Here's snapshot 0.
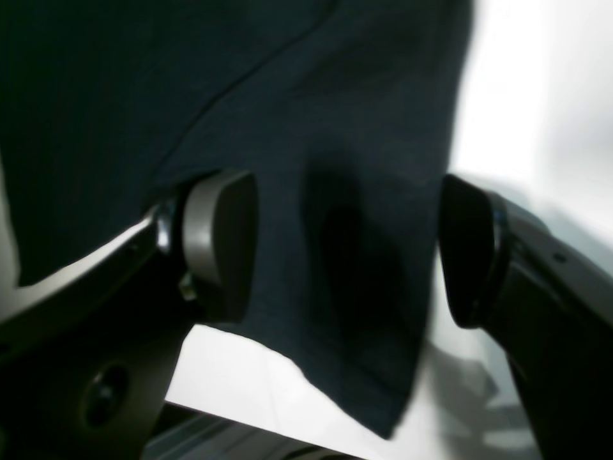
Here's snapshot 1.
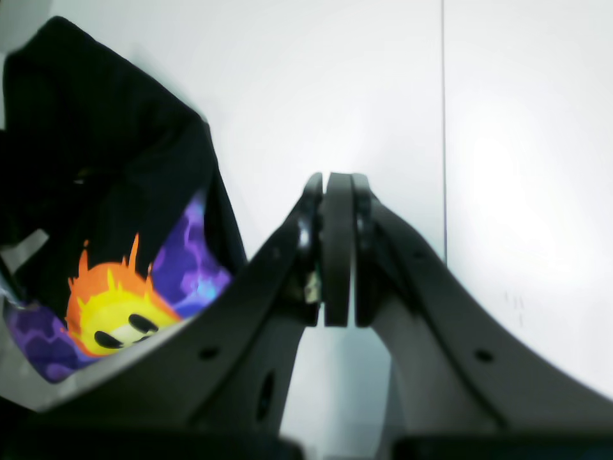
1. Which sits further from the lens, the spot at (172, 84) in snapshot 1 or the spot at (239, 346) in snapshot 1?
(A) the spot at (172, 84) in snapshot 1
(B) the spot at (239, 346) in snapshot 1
(A) the spot at (172, 84) in snapshot 1
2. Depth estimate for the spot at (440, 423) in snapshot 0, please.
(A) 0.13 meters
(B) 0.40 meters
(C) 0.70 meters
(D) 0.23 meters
(A) 0.13 meters
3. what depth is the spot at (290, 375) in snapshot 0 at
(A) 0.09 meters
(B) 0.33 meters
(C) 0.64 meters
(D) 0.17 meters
(D) 0.17 meters
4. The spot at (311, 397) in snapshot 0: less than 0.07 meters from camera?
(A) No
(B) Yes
(A) No
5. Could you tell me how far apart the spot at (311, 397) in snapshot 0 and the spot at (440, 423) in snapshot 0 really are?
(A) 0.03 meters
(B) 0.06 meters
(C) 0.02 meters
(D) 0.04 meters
(B) 0.06 meters
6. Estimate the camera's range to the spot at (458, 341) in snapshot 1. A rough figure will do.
0.06 meters
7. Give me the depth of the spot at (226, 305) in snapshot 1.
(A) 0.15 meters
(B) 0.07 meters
(B) 0.07 meters
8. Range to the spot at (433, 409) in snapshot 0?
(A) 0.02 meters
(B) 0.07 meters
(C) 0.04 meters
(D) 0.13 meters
(D) 0.13 meters
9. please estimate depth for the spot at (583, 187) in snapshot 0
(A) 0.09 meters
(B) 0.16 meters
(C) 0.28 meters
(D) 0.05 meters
(A) 0.09 meters
